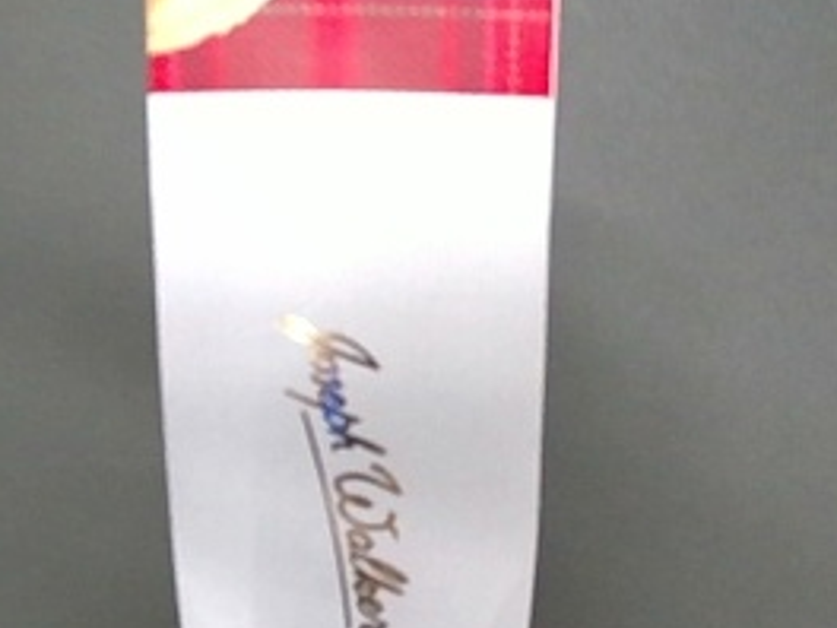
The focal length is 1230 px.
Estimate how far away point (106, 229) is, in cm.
31.6
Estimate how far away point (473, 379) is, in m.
0.111
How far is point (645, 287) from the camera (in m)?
0.322
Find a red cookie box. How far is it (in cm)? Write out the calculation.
Position in the image: (356, 417)
Opposite edges: (169, 504), (540, 504)
Apparent size = 540 - 169 = 371 px
Actual size ~ 3.5 cm
Distance from the camera = focal length * actual size / apparent size = 1230 * 3.5 / 371 = 11.6 cm
